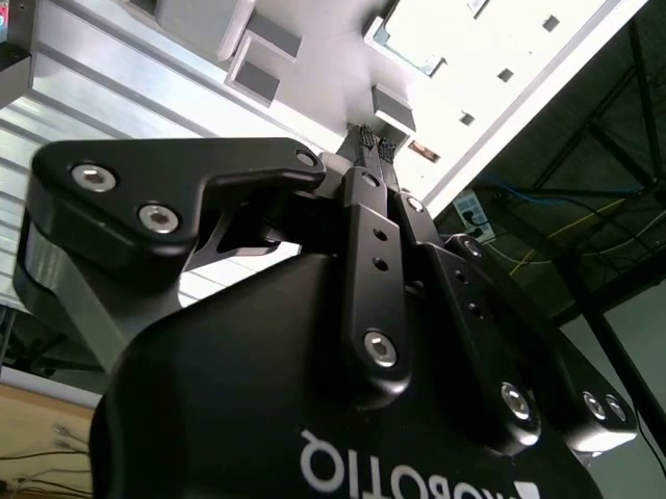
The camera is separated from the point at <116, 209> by 7.1 centimeters.
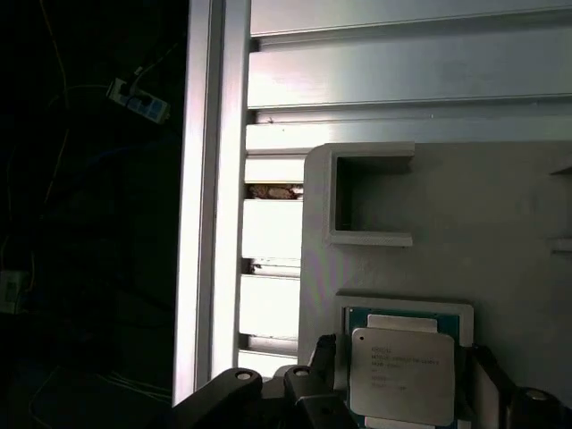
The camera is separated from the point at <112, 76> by 114.6 centimeters.
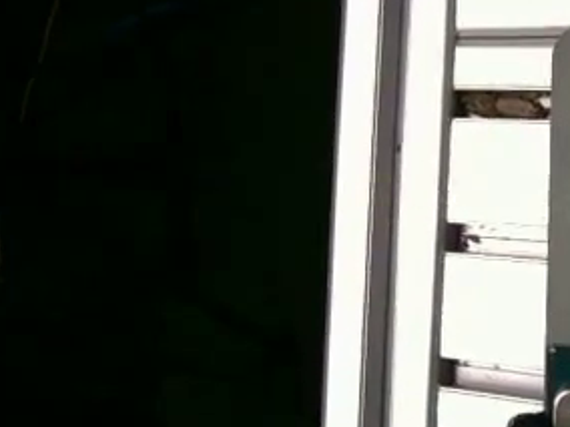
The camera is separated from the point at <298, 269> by 114.1 centimeters.
